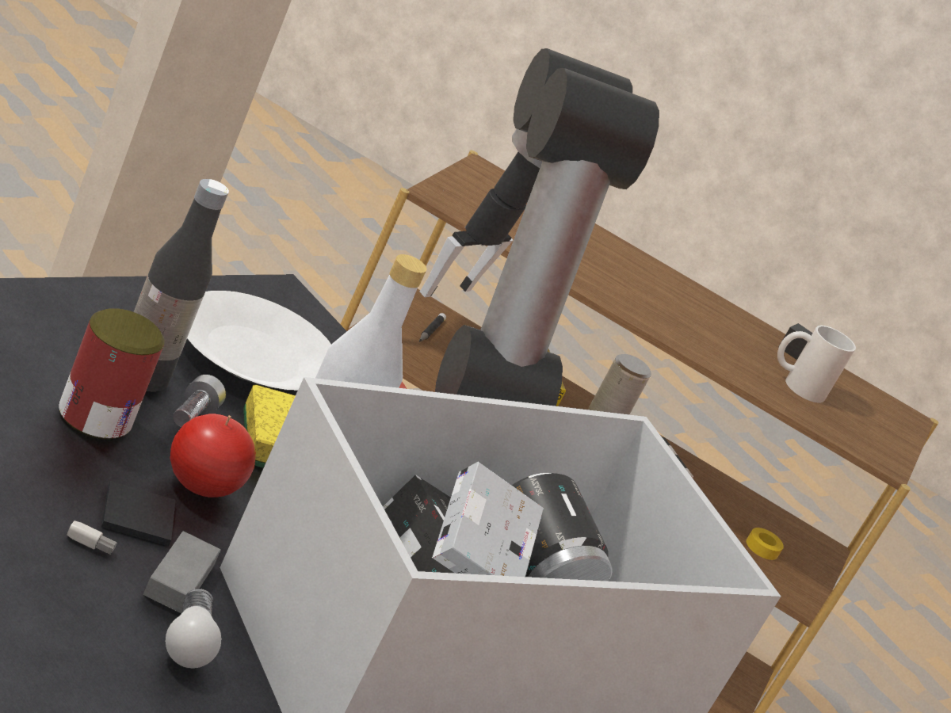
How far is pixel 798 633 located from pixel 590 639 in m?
1.667

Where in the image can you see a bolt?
[200,398]

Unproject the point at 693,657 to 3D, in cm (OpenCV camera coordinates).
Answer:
(19.2, 26.5, 157.9)

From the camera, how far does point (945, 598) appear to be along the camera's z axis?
4.254 m

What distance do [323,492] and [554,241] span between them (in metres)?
0.390

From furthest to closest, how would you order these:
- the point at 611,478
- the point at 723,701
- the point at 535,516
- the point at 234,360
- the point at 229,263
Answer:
the point at 229,263 → the point at 723,701 → the point at 234,360 → the point at 611,478 → the point at 535,516

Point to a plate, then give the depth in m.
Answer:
[257,339], 2.023 m

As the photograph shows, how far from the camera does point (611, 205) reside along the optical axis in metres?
4.819

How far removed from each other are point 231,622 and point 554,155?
539 millimetres

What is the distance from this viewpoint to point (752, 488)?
4.321 m

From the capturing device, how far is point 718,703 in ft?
9.761

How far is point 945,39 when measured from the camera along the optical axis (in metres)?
4.365

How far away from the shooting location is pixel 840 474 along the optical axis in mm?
4588

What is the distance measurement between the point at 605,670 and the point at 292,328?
0.678 metres

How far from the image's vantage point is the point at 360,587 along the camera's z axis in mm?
1435

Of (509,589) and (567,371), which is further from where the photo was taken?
(567,371)

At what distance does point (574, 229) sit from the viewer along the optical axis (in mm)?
1747

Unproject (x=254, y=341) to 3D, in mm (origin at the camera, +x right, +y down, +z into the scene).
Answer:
(-248, -17, 2017)

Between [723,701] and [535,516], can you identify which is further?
[723,701]
